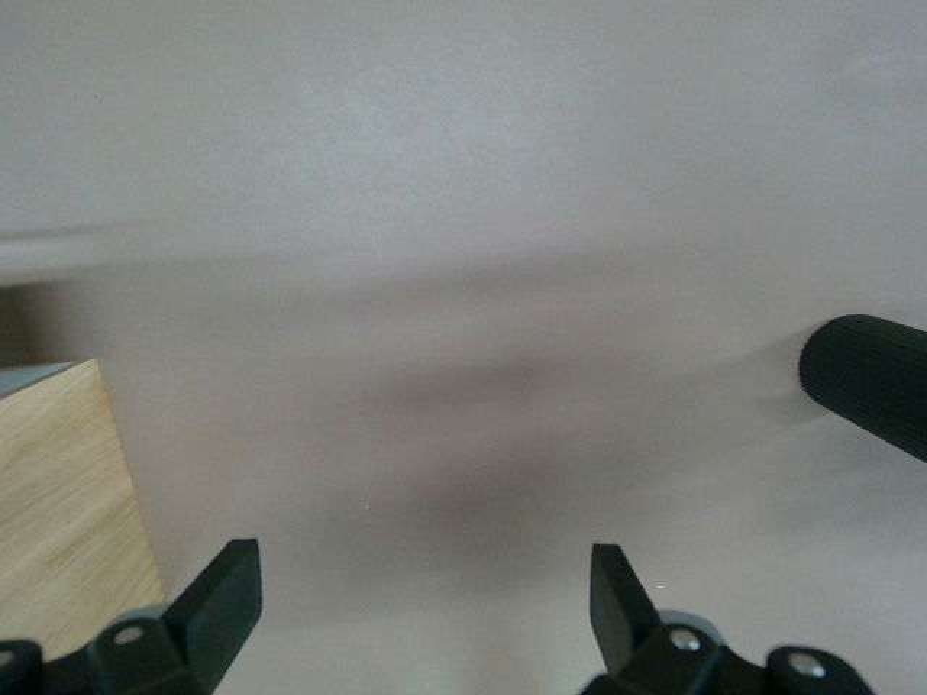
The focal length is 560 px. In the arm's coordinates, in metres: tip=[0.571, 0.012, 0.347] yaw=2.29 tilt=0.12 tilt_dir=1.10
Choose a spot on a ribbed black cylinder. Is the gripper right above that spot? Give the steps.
Ribbed black cylinder: at (869, 381)
Spot straight below the gripper: (432, 326)
Offset right in the picture ≈ 0.355 m
Offset up in the picture ≈ -0.037 m
Picture right, in the arm's axes = (cos(yaw), sin(yaw)) = (cos(2.29), sin(2.29)) = (-0.659, 0.752)
Picture up, in the arm's axes = (-sin(yaw), cos(yaw)) = (-0.752, -0.659)
Move = offset right × picture right + offset up × picture up = 0.355 × (-0.659, 0.752) + (-0.037) × (-0.752, -0.659) = (-0.206, 0.291) m
New position = tip + move = (0.571, 0.012) + (-0.206, 0.291) = (0.365, 0.303) m
Distance to move = √((-0.206)² + 0.291²) = 0.357 m
Lined up (within 0.02 m)? 0.357 ≥ 0.02, so no
